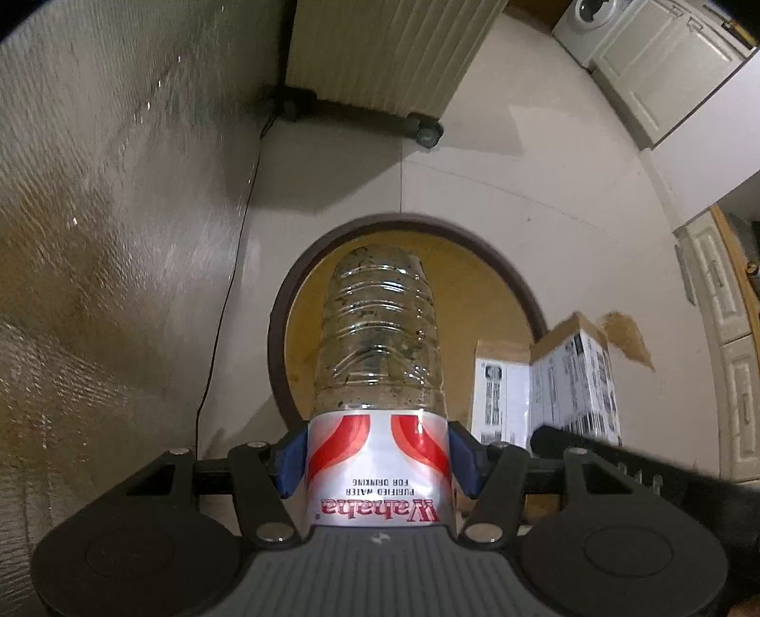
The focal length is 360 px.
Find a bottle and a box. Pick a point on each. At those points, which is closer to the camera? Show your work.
Bottle: at (378, 468), depth ≈ 10.5 cm
Box: at (571, 388), depth ≈ 18.3 cm
Compare the depths: 10.5 < 18.3
Closer: bottle
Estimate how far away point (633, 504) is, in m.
0.06
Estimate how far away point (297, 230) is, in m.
0.56
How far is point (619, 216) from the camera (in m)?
0.87
